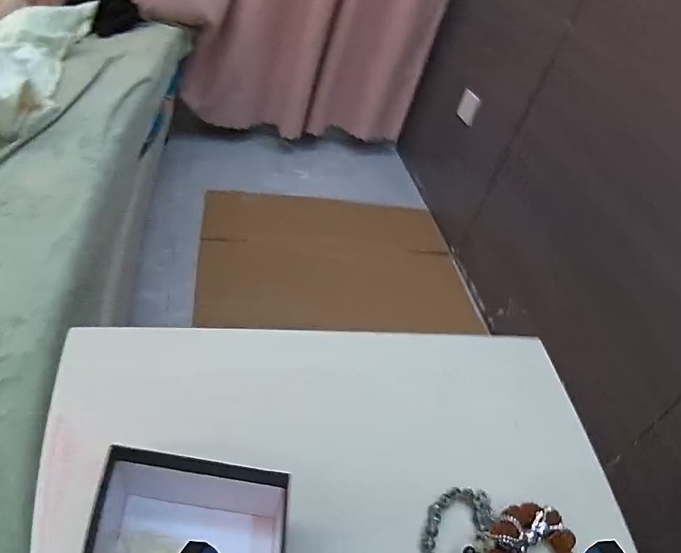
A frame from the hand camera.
point (247,343) depth (from camera) (centimeters) = 39
point (618,119) distance to camera (centimeters) = 80
point (641,239) z distance from camera (centimeters) = 73
real distance point (233,488) to point (398,264) (centimeters) = 108
3D dist point (185,31) to point (618,119) (centimeters) = 112
point (202,139) to point (247,343) straight line (centimeters) = 142
point (233,488) depth estimate (centimeters) = 26
